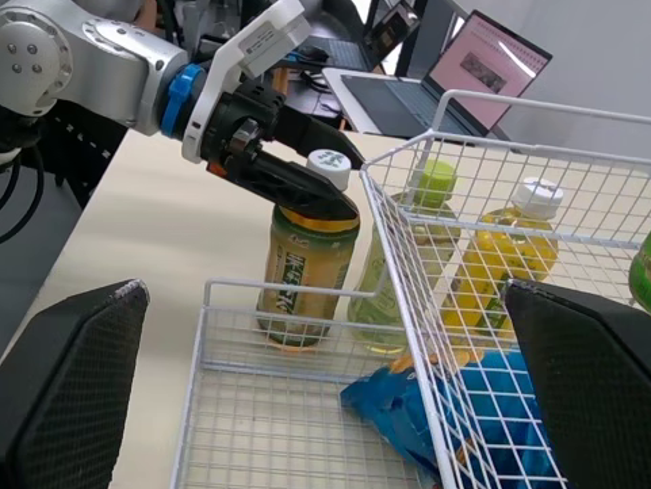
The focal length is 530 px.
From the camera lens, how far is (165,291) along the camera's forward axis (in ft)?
1.394

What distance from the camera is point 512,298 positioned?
10.1 centimetres

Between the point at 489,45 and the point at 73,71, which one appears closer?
the point at 73,71

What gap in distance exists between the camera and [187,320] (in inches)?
15.94

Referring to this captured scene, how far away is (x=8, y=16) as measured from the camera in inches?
11.55

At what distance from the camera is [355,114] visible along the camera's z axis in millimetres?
1176

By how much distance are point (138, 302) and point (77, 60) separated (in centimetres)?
27.8

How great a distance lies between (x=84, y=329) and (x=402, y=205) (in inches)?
10.31

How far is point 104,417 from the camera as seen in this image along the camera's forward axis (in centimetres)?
7.5

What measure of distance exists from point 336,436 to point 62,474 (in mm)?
302

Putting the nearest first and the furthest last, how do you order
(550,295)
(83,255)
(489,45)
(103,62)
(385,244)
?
1. (550,295)
2. (385,244)
3. (103,62)
4. (83,255)
5. (489,45)

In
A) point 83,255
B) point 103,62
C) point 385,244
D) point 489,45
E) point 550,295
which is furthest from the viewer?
point 489,45

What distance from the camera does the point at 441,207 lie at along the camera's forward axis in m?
0.340

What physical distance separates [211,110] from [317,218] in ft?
0.308

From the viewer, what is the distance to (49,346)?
0.216 feet

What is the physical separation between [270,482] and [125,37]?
28.5cm

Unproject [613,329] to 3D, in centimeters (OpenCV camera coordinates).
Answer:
(4.0, 1.2, 7.5)

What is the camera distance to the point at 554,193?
1.208 feet

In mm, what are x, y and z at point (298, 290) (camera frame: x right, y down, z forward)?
(-18, 31, 354)

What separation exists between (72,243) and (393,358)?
11.38 inches

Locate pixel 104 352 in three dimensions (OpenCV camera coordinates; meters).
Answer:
(-0.032, 0.016, 0.075)

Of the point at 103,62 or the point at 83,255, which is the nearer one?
the point at 103,62
